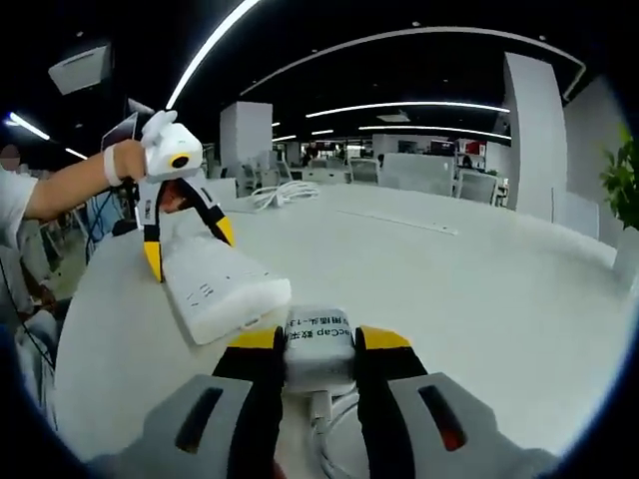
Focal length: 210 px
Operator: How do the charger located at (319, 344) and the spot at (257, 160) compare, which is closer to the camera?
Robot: the charger located at (319, 344)
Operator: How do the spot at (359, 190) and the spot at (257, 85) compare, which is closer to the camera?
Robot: the spot at (359, 190)
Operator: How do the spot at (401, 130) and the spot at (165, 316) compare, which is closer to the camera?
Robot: the spot at (165, 316)
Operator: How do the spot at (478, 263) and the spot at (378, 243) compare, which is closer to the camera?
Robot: the spot at (478, 263)
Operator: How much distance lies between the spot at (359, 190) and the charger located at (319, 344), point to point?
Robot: 83.6 centimetres
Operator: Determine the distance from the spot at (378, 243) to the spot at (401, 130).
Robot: 546.3 centimetres
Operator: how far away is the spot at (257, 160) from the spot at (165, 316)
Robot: 440.9 centimetres
